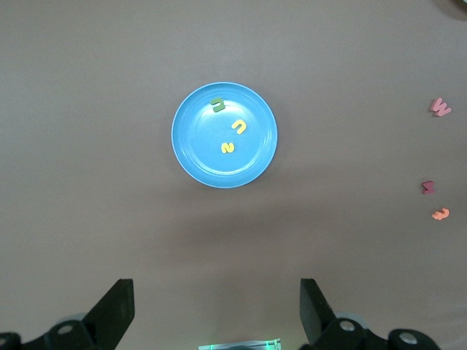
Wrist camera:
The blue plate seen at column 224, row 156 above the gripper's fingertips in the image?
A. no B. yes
B
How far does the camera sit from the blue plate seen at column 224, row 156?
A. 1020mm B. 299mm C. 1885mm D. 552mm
D
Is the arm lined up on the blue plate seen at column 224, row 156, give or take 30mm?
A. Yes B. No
B
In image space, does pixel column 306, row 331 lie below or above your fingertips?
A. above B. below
B
